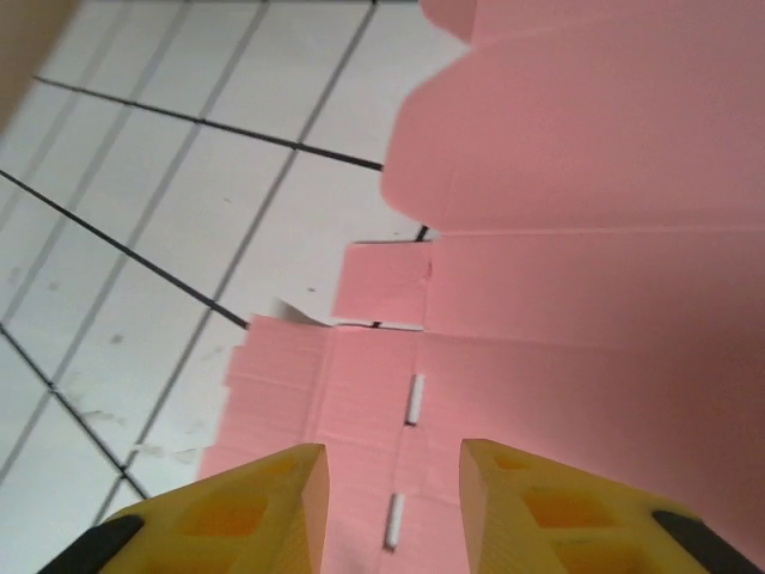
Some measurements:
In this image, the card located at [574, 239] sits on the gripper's right.
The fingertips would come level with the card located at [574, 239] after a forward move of 10.0 centimeters.
